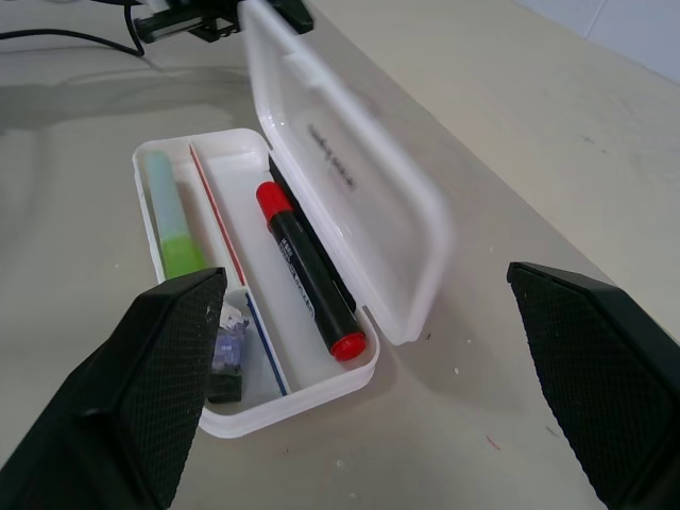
Looking at this photo, would you say the spot at x=376, y=400 is nearer to the camera than the spot at x=394, y=74? (yes/no) yes
depth from camera for the spot at x=284, y=303 approx. 216 mm
What's the camera depth reading for the spot at x=325, y=404? approx. 193 mm
How far apart, point to point, are the spot at x=265, y=201 and the spot at x=294, y=117? approx. 56 mm
what's the real distance the spot at x=284, y=303 to the spot at x=325, y=404 approx. 54 mm
Q: distance between the spot at x=376, y=400 and the spot at x=394, y=74? approx. 336 mm
the spot at x=294, y=117 further than 130 mm from cam
(yes/no) yes
Depth reading at the spot at x=265, y=201? approx. 245 mm
